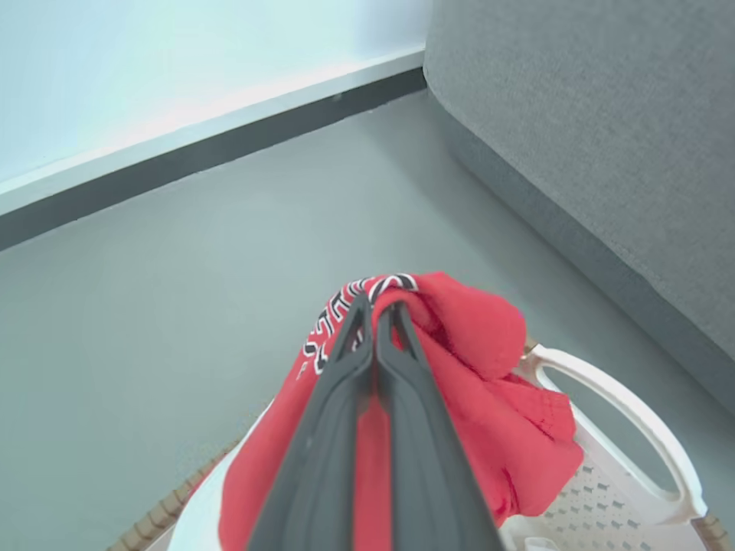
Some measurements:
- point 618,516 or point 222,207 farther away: point 222,207
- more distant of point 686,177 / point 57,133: point 57,133
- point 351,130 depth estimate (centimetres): 53.3
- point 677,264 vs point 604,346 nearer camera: point 677,264
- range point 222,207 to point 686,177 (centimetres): 43.6
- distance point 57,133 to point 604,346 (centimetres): 58.4
